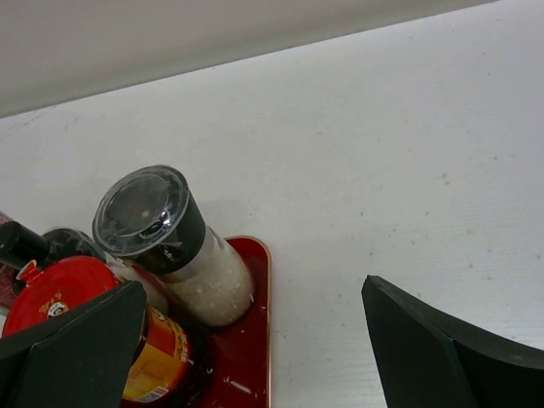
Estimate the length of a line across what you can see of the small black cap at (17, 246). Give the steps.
Real span: about 2.4 cm
Edges: (9, 265), (27, 228)
Apparent span = sqrt((27 - 9)^2 + (265 - 228)^2) = 41 px
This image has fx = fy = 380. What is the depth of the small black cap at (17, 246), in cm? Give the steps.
Distance from the camera = focal length * real span / apparent span = 380 * 2.4 / 41 = 22.2 cm
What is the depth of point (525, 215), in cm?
29.0
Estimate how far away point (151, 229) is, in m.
0.209
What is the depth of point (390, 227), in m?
0.318
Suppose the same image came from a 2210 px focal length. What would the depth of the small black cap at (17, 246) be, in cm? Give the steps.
Distance from the camera = focal length * real span / apparent span = 2210 * 2.4 / 41 = 129.4 cm
